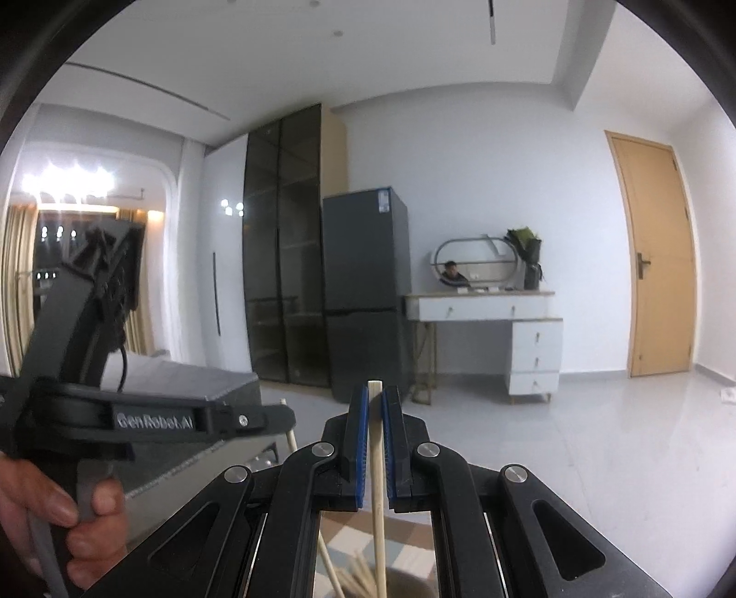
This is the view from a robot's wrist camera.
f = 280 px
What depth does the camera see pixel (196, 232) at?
2.33 meters
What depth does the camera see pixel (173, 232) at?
2.15 meters
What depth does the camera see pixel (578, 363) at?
1.82 meters
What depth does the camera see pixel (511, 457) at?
1.10 meters
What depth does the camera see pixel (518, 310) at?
1.51 meters
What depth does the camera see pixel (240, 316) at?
2.24 meters
